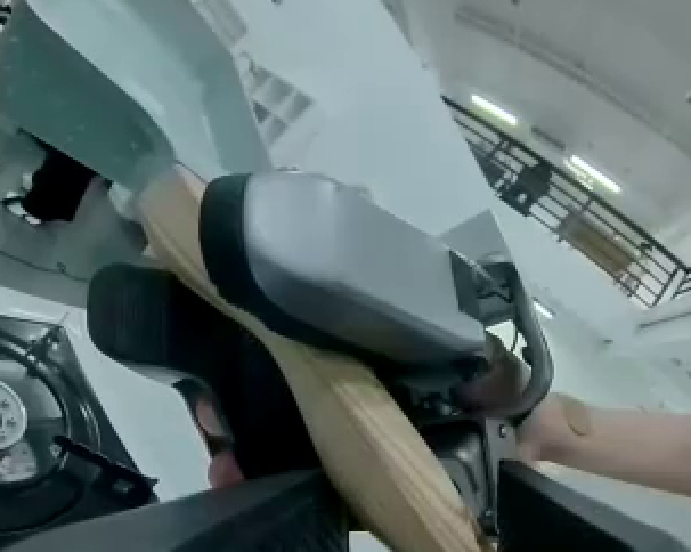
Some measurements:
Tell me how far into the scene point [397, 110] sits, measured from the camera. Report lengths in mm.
Approximately 2938 mm.
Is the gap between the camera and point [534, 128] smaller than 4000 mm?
No.
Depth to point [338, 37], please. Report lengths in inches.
Close to 132.3 in.
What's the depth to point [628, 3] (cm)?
Around 309.5 cm.
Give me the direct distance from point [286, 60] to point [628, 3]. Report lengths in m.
My estimate is 4.710 m.
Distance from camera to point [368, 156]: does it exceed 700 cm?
No.
